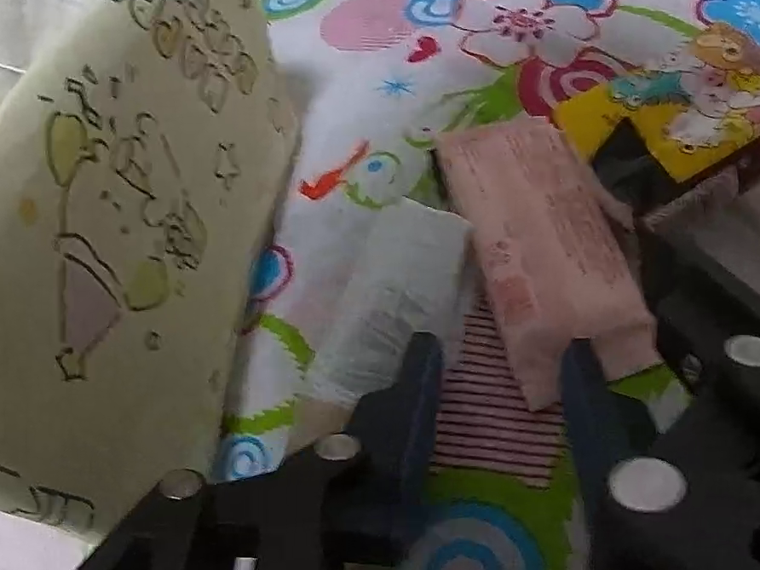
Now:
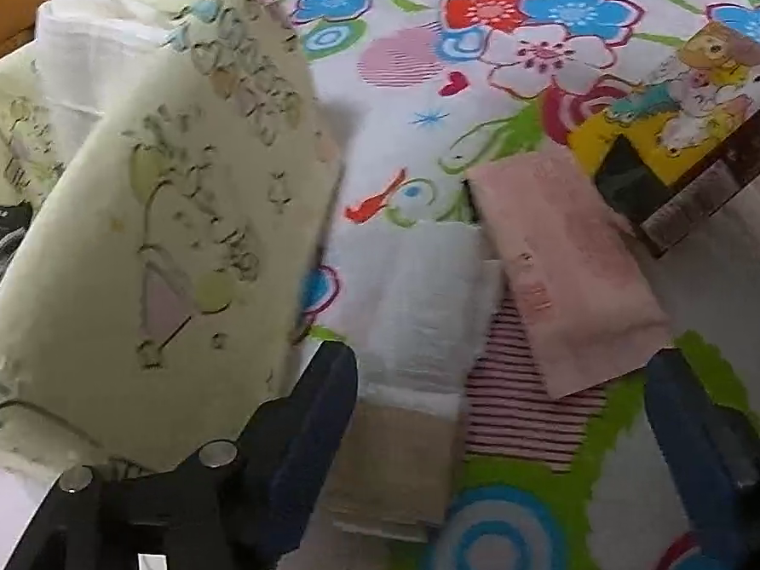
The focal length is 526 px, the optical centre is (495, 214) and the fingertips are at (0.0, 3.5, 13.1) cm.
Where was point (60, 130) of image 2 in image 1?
out of view
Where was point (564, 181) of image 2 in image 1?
[545, 159]
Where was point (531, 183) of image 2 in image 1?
[507, 159]
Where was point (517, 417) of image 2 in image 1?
[491, 425]
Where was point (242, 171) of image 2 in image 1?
[184, 142]
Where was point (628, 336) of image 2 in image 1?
[613, 341]
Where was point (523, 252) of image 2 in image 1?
[499, 240]
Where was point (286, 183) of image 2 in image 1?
[235, 155]
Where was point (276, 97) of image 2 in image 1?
[226, 58]
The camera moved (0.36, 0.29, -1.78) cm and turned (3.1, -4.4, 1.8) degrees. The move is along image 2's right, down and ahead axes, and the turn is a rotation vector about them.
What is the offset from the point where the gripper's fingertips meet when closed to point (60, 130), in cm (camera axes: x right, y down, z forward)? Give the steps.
Same point in image 1: out of view, so can't triangulate
Depth ≈ 14.8 cm
Right of the camera ≈ -16.8 cm
Down from the camera ≈ -3.2 cm
From the fingertips = (right, down, depth) − fingertips = (-16.8, -3.2, 14.8) − (0.0, 3.5, 13.1) = (-16.8, -6.7, 1.7) cm
If I closed now, would that point be between the fingertips? no
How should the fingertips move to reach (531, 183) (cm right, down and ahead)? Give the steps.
Same point in image 1: (507, 159)
Lens distortion: small
Corrected for the turn = (507, 159) rotated by (-3.1, 4.4, -1.8) degrees = (546, 186)
Disparity in x = 546 − 531 = 15 px
Pixels from centre = 546 − 495 = 51 px
Depth = (focal length × move right − pixels from centre × move ahead) / disparity = (526 × 0.36 − 51 × (-1.78)) / 15 = (189.36 − (-90.78)) / 15 = 280.14 / 15 = 18.7 cm
Right of the camera = (x − centre x) × depth / focal length = (531 − 495) × 18.7 / 526 = 1.3 cm
Down from the camera = (y − centre y) × depth / focal length = (183 − 214) × 18.7 / 526 = -1.1 cm
From the fingertips = (right, down, depth) − fingertips = (1.3, -1.1, 18.7) − (0.0, 3.5, 13.1) = (1.3, -4.6, 5.6) cm
If I closed now, would that point be between the fingertips? no
